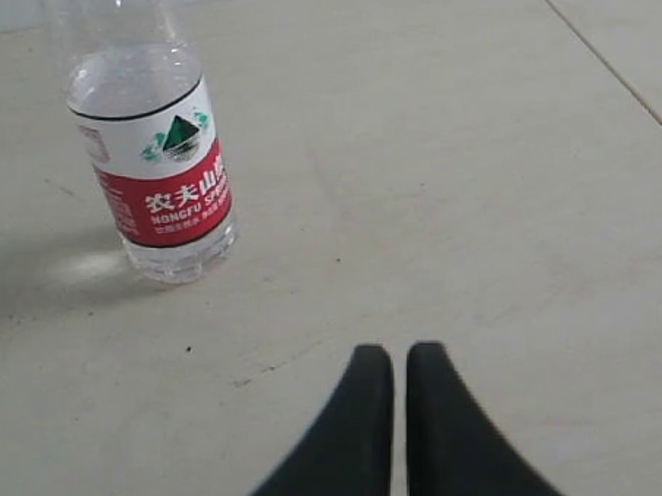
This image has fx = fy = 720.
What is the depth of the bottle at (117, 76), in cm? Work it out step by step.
Physical size ≈ 6.0 cm
Edges: (67, 96), (191, 47)
Size in the image = sqrt((191 - 67)^2 + (96 - 47)^2) = 133 px
Distance from the camera = focal length * physical size / size in the image = 720 * 6.0 / 133 = 32.5 cm
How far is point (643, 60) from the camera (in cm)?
58.9
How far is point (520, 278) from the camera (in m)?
0.426
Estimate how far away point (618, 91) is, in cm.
55.8
